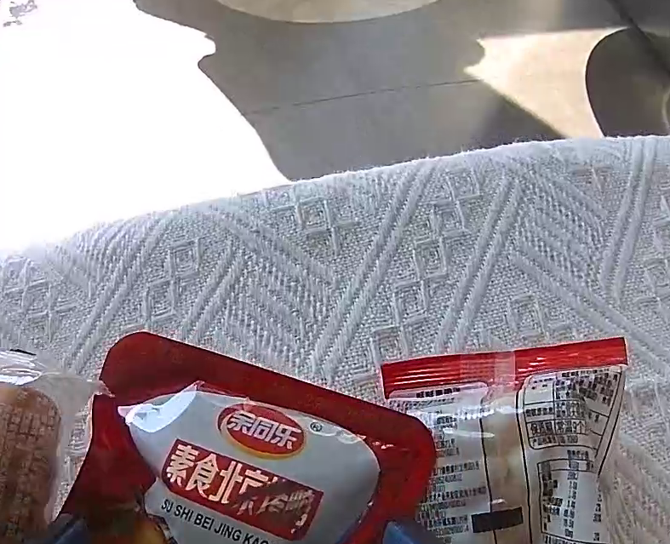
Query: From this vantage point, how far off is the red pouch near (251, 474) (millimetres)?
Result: Approximately 127 millimetres
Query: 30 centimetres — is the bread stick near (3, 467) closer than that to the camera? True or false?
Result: True
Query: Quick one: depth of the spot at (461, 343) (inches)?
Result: Approximately 7.9 inches
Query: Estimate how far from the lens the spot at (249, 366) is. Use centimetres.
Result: Approximately 17.2 centimetres
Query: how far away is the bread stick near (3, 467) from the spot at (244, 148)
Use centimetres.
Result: Approximately 86.1 centimetres
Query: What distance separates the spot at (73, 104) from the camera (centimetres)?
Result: Approximately 108.0 centimetres
